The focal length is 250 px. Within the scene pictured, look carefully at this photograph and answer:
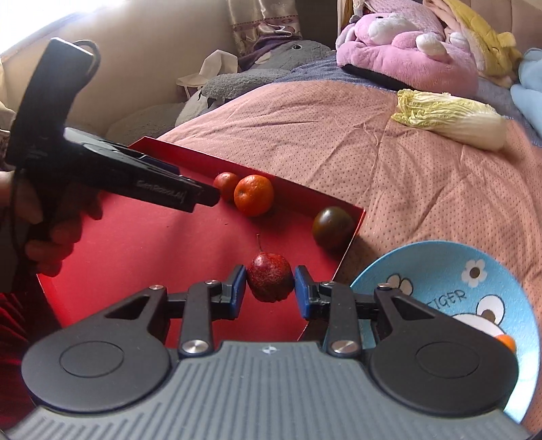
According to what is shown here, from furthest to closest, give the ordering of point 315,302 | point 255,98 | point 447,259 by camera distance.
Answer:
point 255,98 → point 447,259 → point 315,302

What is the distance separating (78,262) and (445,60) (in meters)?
0.683

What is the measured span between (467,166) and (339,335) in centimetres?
36.2

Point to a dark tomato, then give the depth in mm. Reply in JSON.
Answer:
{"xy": [333, 225], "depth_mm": 206}

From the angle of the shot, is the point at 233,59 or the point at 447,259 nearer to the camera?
the point at 447,259

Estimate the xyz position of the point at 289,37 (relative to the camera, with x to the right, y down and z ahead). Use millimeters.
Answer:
(103, -969, 1156)

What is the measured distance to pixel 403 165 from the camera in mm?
294

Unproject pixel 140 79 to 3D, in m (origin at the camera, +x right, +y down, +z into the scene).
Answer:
(-0.654, -0.669, 1.026)

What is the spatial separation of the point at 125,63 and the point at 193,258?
3.978ft

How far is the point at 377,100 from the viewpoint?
423mm

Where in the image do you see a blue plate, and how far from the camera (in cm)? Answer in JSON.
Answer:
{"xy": [450, 281], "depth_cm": 17.9}

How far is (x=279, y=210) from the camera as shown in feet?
0.848

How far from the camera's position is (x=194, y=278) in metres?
0.211

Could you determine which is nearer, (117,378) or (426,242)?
(117,378)

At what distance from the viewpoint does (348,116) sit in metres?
0.390

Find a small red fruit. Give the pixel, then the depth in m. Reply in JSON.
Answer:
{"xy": [227, 184], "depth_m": 0.262}

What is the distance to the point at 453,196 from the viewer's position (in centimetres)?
24.7

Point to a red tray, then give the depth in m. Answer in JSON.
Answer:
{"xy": [176, 148], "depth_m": 0.322}

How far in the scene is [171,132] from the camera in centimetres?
41.7

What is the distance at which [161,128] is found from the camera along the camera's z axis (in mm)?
968

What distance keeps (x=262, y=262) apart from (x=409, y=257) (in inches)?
5.26

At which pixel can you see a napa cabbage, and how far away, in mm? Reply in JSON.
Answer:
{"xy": [450, 117], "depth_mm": 305}

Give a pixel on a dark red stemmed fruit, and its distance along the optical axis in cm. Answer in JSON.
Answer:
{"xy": [270, 277], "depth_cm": 12.5}
